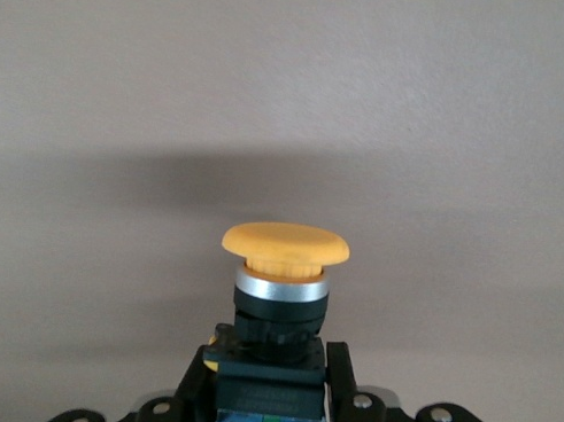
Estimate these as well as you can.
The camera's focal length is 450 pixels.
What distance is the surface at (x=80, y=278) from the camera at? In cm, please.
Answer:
Roughly 23.9 centimeters.
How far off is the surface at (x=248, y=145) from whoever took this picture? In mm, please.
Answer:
Roughly 225 millimeters.
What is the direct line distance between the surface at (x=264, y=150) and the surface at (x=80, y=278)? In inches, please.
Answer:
Roughly 4.7 inches.
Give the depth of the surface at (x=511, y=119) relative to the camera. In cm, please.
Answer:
Roughly 21.8 centimeters.
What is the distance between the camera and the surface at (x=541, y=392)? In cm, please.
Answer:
Roughly 24.1 centimeters.
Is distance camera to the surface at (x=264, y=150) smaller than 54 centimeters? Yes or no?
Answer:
Yes.
